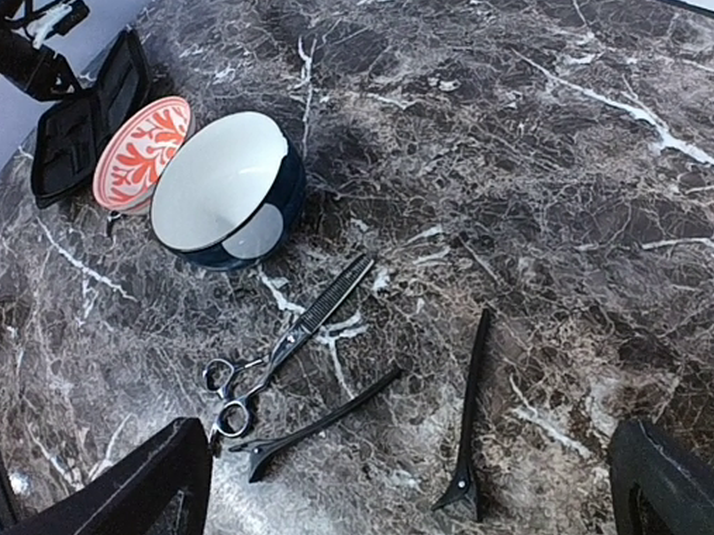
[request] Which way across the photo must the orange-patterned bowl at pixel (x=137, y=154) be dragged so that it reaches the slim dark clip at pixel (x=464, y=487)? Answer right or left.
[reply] Right.
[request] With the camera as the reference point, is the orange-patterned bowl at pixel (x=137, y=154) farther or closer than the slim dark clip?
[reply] Farther.
